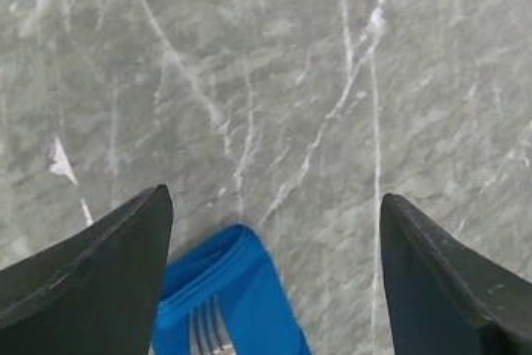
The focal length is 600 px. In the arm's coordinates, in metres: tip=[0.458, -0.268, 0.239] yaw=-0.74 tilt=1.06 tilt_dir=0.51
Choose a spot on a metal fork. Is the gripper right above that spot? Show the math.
Metal fork: pixel (213, 351)
Where the gripper would land: (100, 192)
Gap right in the picture ≈ 0.067 m
Gap up in the picture ≈ -0.092 m
Picture right, in the arm's axes = (cos(yaw), sin(yaw)) = (cos(-0.74), sin(-0.74)) = (0.738, -0.674)
Picture up, in the arm's axes = (-sin(yaw), cos(yaw)) = (0.674, 0.738)
Move = gap right * picture right + gap up * picture up = 0.067 * (0.738, -0.674) + (-0.092) * (0.674, 0.738) = (-0.013, -0.113) m
Target = tip + move = (0.458, -0.268) + (-0.013, -0.113) = (0.445, -0.381) m
Length of the move = sqrt((-0.013)^2 + (-0.113)^2) = 0.114 m
Lined up (within 0.02 m)? 0.114 >= 0.02, so no
